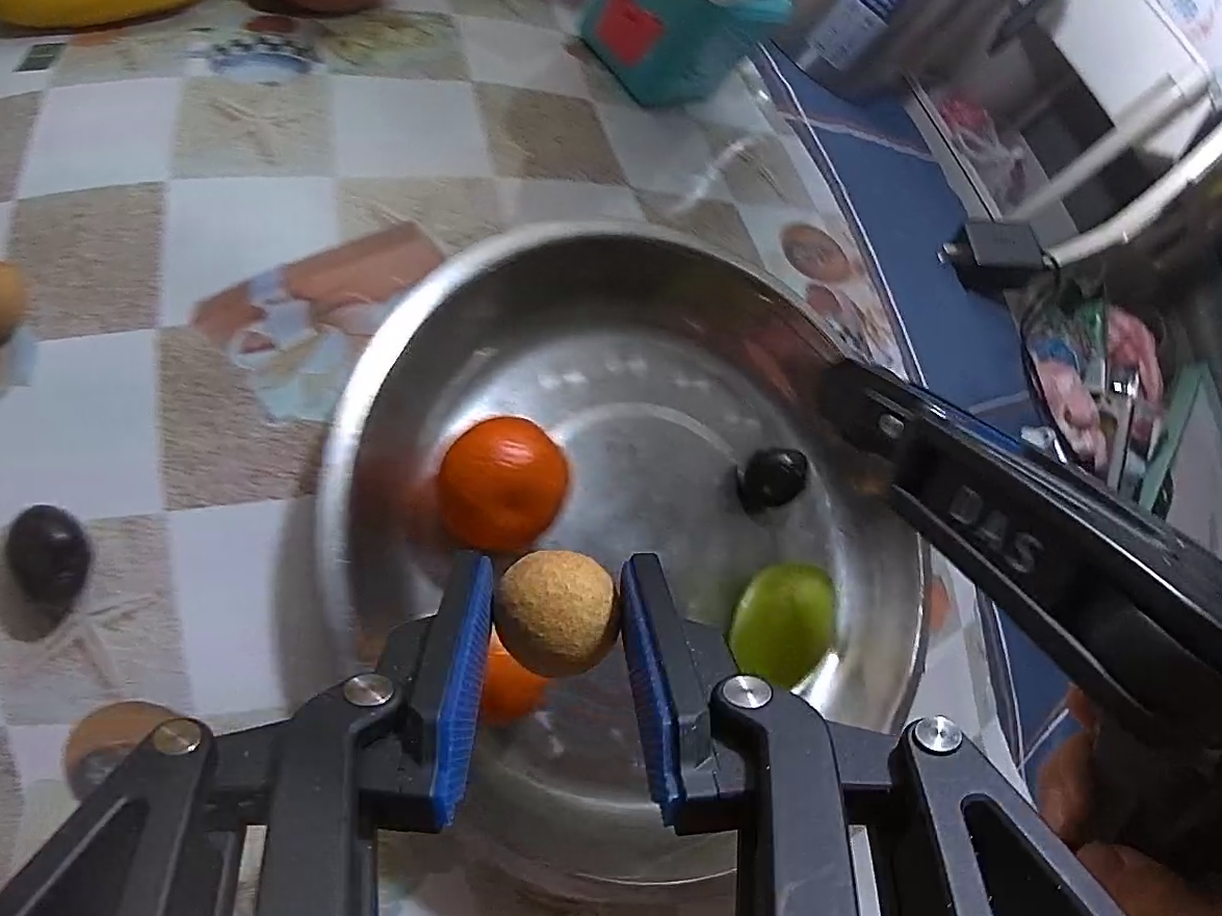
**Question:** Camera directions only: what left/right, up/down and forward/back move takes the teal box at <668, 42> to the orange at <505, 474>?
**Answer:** 7.2 centimetres to the left, 20.0 centimetres down, 10.5 centimetres back.

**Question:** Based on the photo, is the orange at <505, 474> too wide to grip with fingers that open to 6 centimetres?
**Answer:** No.

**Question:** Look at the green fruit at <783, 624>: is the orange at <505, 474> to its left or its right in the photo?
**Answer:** Left.

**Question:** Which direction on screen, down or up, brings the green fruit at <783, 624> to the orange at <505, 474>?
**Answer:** Up.

